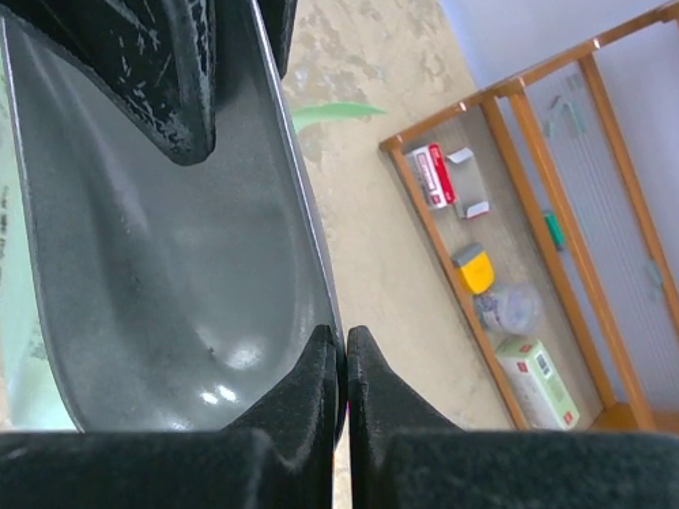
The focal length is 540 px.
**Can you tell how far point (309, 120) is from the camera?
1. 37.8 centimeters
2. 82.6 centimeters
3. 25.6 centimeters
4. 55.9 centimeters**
4

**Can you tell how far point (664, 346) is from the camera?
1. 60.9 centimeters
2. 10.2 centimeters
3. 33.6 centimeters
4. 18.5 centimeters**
1

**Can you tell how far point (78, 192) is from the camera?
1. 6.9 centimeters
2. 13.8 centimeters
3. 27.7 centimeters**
2

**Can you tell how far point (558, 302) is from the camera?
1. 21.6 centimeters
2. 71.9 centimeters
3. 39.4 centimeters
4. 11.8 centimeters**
2

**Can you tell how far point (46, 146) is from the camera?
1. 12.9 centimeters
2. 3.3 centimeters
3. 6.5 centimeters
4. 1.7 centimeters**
1

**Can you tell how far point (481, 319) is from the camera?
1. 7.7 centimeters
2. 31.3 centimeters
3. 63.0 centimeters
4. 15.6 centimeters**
3

